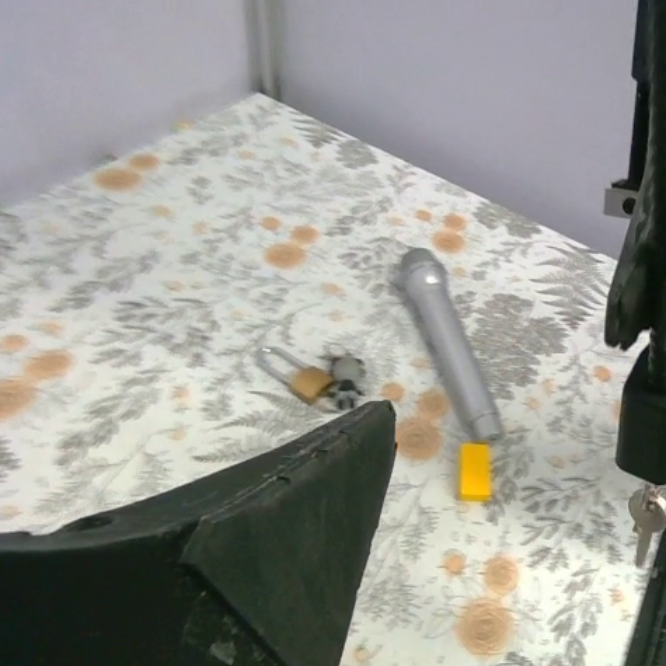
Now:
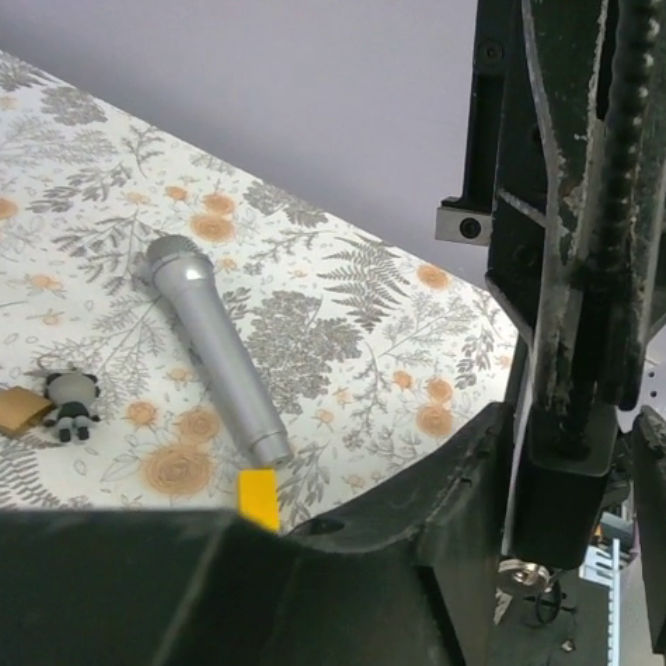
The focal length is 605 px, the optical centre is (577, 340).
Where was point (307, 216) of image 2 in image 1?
[524, 229]
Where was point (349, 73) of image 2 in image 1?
[559, 98]
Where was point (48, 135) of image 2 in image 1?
[340, 177]
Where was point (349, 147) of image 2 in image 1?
[560, 165]
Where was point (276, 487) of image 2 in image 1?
[490, 460]
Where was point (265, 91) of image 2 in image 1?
[491, 124]
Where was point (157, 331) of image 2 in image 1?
[406, 327]
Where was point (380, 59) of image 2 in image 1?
[585, 81]
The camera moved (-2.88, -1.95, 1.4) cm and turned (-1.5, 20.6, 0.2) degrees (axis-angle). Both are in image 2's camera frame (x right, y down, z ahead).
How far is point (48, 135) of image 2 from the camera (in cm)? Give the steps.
Same point in image 1: (340, 177)
Lens distortion: too large to triangulate
Depth by eye ≈ 58.2 cm
